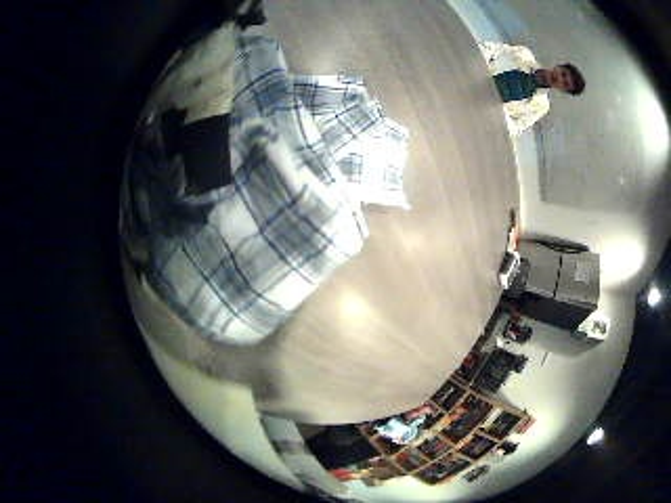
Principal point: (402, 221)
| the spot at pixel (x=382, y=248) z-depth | 0.22 m |
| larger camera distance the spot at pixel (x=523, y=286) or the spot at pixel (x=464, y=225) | the spot at pixel (x=523, y=286) |
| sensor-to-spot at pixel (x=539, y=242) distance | 1.71 m |
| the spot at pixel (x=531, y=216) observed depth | 1.66 m |
